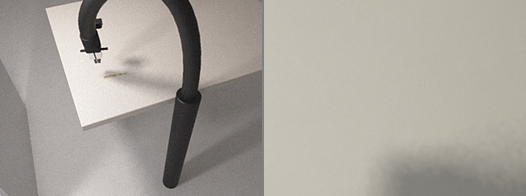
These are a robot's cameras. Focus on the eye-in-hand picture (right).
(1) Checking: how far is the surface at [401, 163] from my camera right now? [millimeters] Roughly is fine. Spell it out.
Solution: One hundred eighty millimetres.
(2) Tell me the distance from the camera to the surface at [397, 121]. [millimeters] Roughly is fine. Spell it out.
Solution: One hundred seventy-eight millimetres.
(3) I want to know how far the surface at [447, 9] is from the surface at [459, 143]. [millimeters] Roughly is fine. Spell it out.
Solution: Forty-two millimetres.
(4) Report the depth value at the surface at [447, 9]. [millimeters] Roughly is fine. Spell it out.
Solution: One hundred seventy-six millimetres.
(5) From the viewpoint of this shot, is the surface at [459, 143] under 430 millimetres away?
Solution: Yes.
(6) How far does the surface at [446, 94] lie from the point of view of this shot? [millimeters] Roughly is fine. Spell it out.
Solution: One hundred seventy-nine millimetres.
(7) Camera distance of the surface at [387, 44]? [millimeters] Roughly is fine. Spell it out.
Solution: One hundred seventy-five millimetres.
